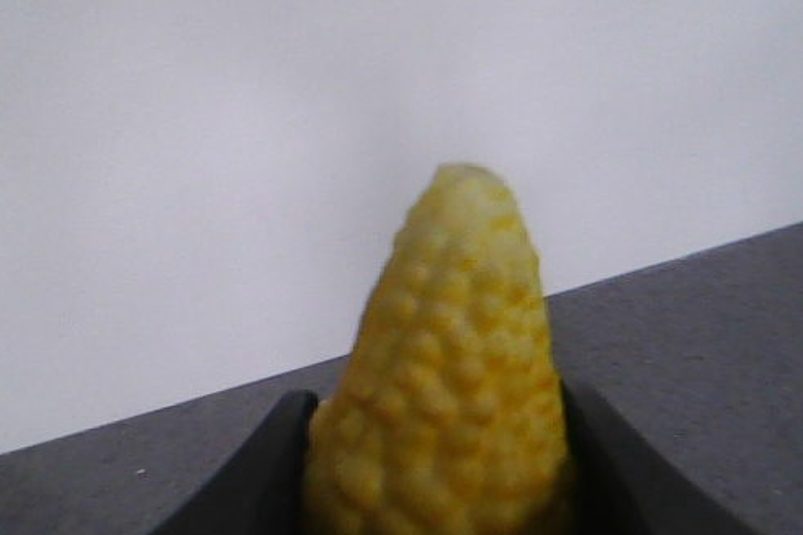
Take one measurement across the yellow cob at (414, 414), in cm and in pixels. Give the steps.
Physical size ≈ 3.1 cm
Opposite edges: (316, 414), (561, 414)
Size in the image = 561 - 316 = 245 px
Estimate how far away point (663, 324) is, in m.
0.600
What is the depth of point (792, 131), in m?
0.560
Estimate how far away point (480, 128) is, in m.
0.502
